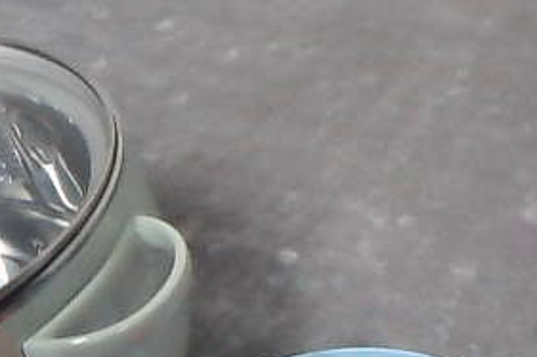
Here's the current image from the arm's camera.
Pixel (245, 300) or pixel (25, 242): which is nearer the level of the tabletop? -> pixel (245, 300)
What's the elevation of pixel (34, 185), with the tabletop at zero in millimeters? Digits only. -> 77
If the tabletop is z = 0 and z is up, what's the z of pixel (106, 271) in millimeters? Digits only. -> 117
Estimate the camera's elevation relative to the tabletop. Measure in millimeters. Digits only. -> 334
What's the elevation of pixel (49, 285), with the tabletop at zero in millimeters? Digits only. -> 129
